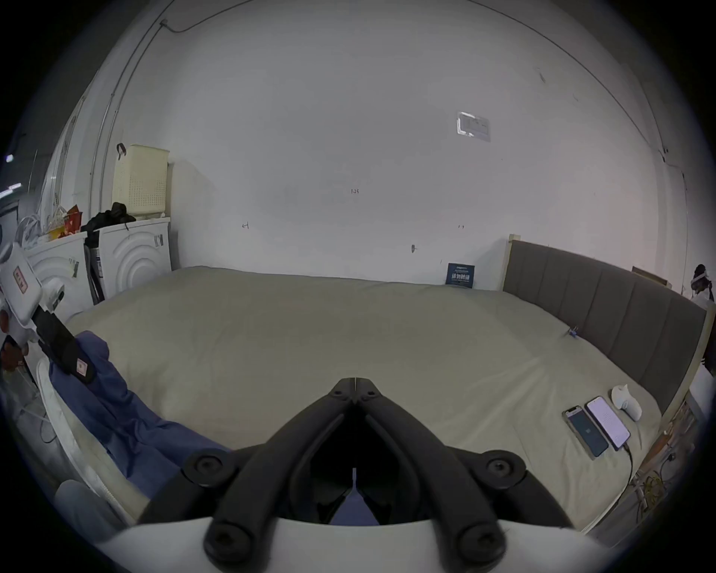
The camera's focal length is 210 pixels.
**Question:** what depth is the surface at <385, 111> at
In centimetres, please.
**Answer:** It's about 90.2 centimetres away.

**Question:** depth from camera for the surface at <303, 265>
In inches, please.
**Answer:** About 45.9 inches from the camera.

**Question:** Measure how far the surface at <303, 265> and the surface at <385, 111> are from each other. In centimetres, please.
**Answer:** About 99.3 centimetres apart.

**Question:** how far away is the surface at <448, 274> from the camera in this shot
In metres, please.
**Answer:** Roughly 1.149 metres.

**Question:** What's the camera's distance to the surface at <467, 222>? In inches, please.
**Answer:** 41.7 inches or so.

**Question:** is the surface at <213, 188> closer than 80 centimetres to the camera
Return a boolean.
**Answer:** False

